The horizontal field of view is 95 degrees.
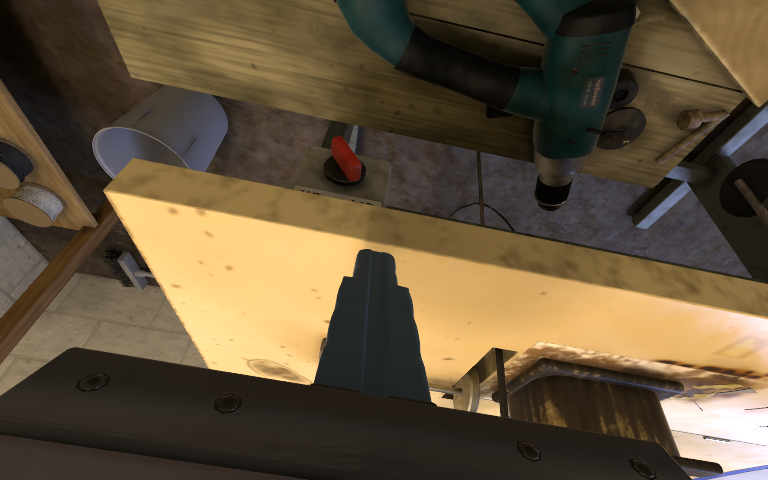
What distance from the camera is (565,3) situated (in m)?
0.284

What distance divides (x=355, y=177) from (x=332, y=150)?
3.6cm

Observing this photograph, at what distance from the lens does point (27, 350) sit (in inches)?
63.29

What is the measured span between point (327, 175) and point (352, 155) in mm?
27

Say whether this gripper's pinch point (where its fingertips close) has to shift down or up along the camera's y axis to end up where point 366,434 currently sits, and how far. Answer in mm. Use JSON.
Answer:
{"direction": "down", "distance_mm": 18}

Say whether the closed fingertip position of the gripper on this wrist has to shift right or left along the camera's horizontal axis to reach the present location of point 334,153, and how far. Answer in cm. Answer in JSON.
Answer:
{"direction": "left", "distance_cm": 3.5}

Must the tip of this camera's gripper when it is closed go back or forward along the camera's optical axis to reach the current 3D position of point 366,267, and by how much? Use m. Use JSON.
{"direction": "back", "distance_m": 0.033}

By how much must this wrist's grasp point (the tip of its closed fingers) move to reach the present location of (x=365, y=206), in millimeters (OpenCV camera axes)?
(-7, -42, 51)

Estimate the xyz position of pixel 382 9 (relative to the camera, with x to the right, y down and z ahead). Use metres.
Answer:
(-0.001, -0.191, 0.292)

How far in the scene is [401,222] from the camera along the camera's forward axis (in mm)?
254

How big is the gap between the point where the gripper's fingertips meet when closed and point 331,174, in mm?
113

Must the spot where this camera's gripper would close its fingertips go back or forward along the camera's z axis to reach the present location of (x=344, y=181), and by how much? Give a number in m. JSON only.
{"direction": "forward", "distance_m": 0.078}

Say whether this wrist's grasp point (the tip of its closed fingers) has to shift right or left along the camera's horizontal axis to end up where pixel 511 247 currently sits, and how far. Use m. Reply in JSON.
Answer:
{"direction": "right", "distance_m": 0.099}

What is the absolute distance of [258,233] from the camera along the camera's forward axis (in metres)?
0.244

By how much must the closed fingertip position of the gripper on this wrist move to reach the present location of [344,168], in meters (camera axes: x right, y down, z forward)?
(-0.025, -0.075, 0.077)

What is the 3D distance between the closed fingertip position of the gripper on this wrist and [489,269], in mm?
90

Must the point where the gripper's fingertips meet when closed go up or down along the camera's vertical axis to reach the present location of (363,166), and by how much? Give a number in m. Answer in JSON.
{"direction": "up", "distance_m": 0.080}

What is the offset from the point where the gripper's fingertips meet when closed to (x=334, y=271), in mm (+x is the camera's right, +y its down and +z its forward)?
(-31, 6, 62)

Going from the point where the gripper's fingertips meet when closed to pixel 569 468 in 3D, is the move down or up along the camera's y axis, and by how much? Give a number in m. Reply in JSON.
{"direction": "down", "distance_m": 0.026}

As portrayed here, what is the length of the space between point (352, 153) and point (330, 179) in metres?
0.028
